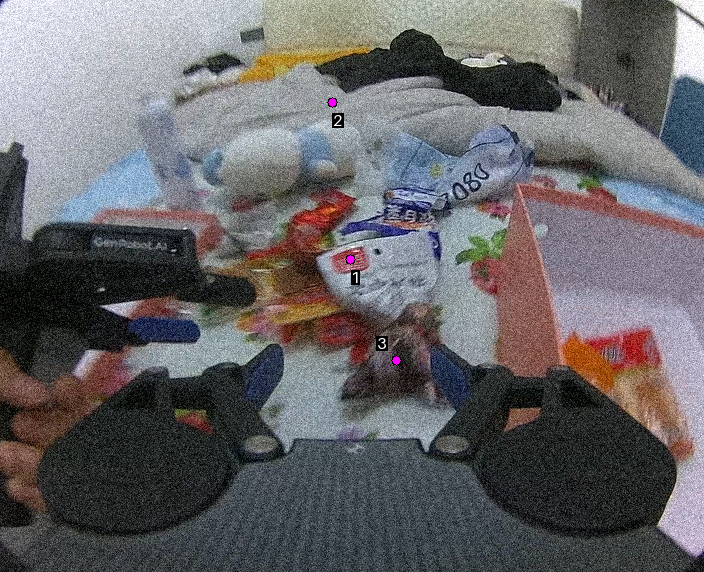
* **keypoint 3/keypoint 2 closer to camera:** keypoint 3
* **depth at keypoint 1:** 31 cm
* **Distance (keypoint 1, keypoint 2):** 50 cm
